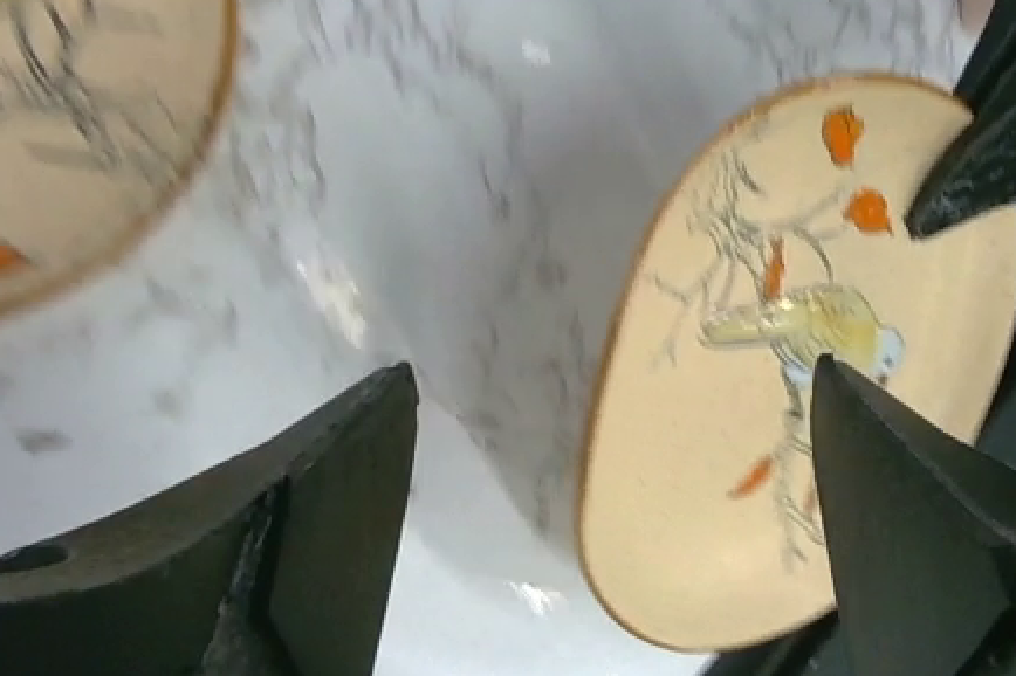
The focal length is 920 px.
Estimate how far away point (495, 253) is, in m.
0.326
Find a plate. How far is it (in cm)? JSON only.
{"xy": [780, 263], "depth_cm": 29.3}
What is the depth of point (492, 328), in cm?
32.4
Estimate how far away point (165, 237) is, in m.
0.266
